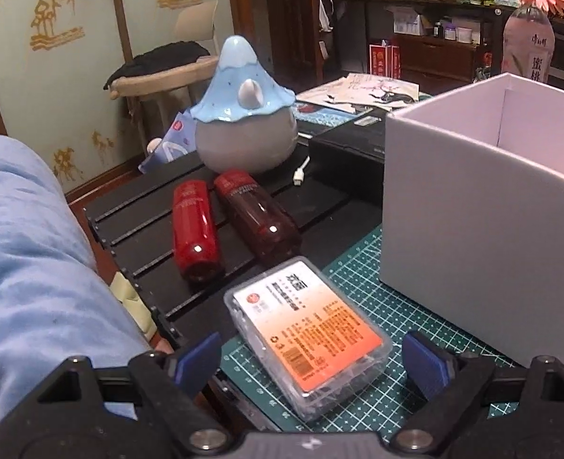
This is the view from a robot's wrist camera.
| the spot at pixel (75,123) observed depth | 56 inches |
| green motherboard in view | no |
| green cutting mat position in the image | (362,260) |
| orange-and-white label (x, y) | (310,328) |
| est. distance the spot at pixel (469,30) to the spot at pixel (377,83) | 61 inches |
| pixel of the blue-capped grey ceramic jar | (245,121) |
